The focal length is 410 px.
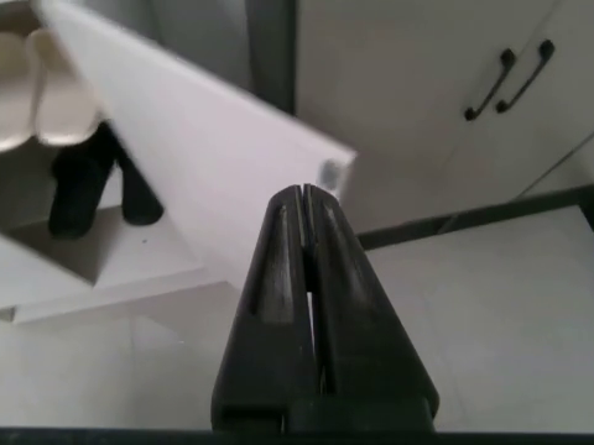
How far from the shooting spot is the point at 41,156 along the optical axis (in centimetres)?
76.5

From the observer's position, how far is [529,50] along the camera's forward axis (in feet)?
1.510

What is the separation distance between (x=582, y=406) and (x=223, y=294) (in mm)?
947

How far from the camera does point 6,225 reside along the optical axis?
2.339ft

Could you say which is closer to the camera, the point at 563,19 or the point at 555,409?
the point at 563,19

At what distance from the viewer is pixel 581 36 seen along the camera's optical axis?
46.1cm

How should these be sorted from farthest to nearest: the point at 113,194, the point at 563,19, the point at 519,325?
1. the point at 519,325
2. the point at 113,194
3. the point at 563,19

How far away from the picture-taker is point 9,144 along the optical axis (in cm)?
49.6

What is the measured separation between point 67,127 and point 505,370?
1.123 m

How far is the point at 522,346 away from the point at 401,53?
968 millimetres

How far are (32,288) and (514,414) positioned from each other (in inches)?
46.33

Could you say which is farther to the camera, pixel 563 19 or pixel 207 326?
pixel 207 326

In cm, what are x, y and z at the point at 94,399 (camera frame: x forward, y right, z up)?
(97.6, -50.3, -44.2)

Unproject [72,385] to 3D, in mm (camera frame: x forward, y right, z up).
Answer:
(981, -563, -408)

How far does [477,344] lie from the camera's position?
1086 millimetres

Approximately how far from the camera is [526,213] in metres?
1.172

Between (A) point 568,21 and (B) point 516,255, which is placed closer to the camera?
(A) point 568,21

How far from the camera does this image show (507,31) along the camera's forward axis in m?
0.425

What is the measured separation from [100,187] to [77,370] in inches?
21.29

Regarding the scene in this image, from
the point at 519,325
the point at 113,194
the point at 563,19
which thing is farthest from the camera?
the point at 519,325

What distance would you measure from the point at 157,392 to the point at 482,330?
33.64 inches

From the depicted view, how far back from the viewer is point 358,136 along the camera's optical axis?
1.731 ft

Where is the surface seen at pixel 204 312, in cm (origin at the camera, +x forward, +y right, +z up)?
(103.7, -24.0, -23.2)
